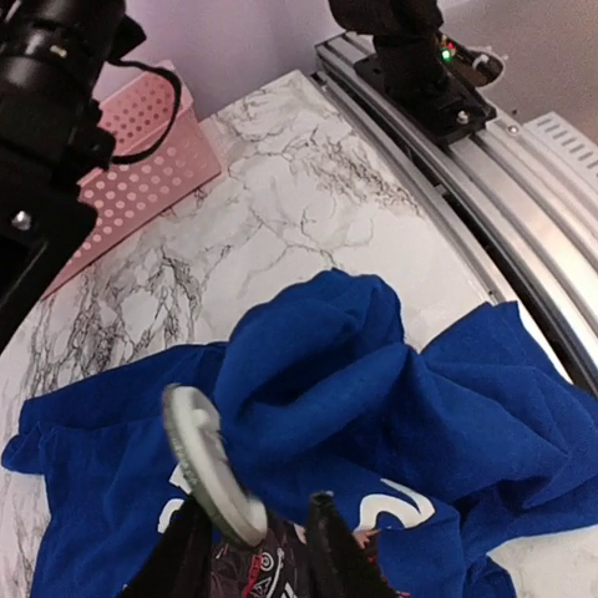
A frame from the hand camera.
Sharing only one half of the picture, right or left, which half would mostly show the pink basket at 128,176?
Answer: left
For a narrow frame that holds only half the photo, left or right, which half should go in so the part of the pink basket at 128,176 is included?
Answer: left
